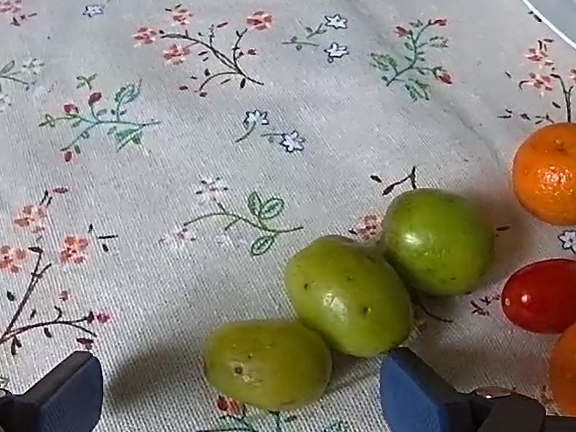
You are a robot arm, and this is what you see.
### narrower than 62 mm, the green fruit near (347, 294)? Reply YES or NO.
YES

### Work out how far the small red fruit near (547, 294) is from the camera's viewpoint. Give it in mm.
161 mm

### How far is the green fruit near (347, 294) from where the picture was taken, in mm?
160 mm

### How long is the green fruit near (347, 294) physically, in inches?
1.4 in

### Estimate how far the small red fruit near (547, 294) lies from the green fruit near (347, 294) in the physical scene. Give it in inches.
2.2 in

